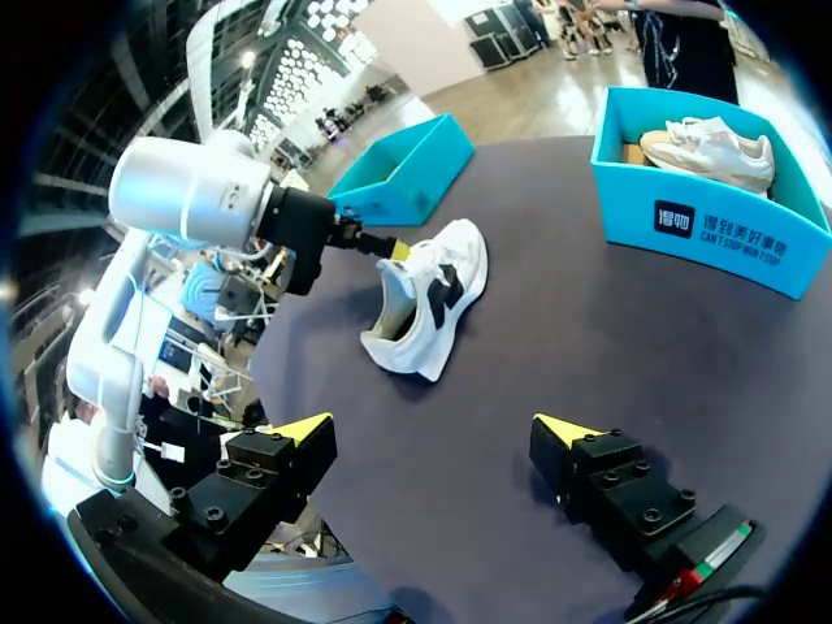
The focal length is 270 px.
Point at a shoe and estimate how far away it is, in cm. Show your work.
Position in the image: (432, 286)
Edges: (383, 284), (470, 305)
Size in pixels = √((470 - 383)² + (305 - 284)²) = 89 px
Actual size ≈ 13.7 cm
Distance from the camera = focal length · actual size / size in pixels = 270 · 13.7 / 89 = 41.6 cm
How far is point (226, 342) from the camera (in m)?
3.968
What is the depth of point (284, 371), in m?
0.698
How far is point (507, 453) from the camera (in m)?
0.298
